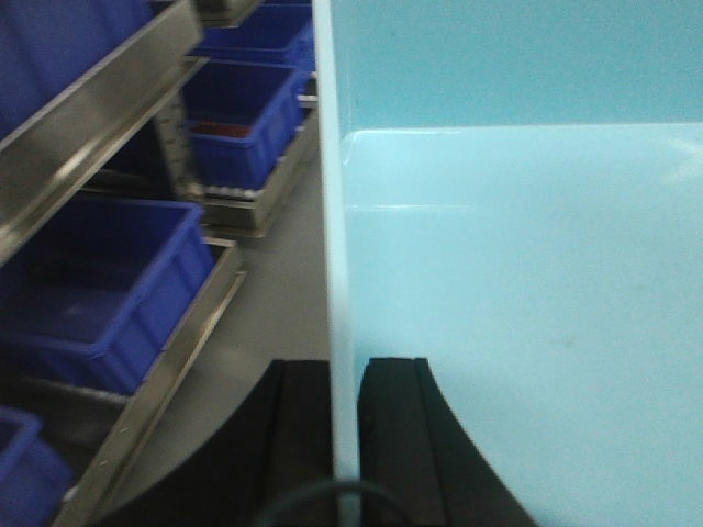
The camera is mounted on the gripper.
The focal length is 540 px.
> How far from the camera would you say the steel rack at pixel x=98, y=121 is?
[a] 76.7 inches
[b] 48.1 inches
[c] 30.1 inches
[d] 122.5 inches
[c]
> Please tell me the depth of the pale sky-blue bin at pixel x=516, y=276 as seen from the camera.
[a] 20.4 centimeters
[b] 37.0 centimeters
[a]
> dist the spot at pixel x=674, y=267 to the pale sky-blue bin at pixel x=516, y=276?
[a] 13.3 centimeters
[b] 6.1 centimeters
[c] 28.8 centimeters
[b]
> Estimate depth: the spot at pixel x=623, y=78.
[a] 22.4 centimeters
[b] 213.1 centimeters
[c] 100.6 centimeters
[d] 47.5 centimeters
[a]
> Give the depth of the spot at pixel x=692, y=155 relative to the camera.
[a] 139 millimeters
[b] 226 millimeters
[b]
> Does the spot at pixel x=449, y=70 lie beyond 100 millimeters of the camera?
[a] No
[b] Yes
[b]
